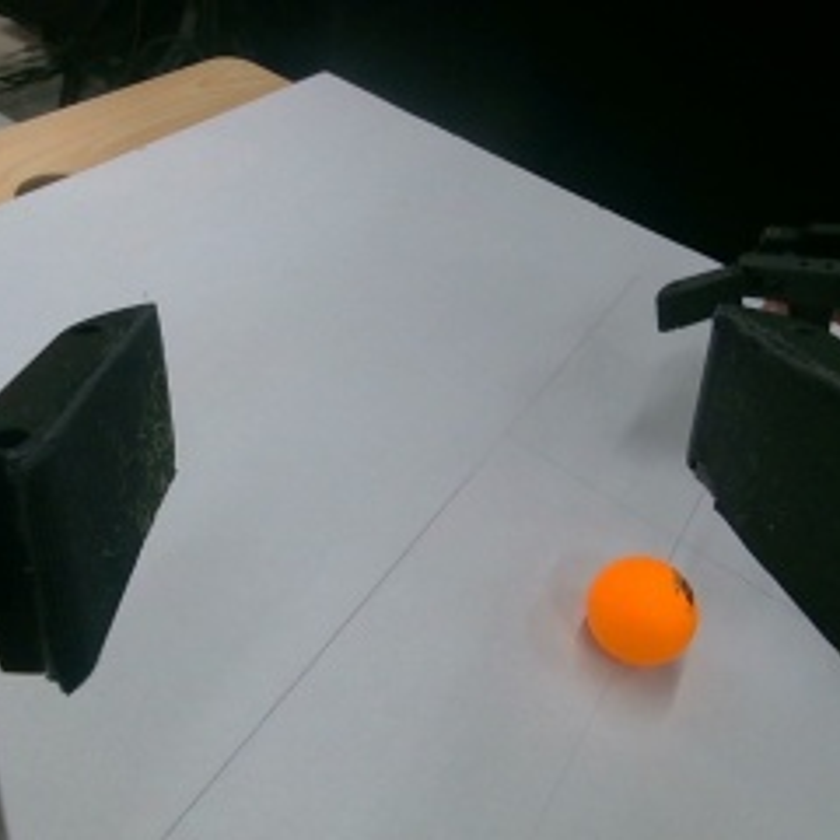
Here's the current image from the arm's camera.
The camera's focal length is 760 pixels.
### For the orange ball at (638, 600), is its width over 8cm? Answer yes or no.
No

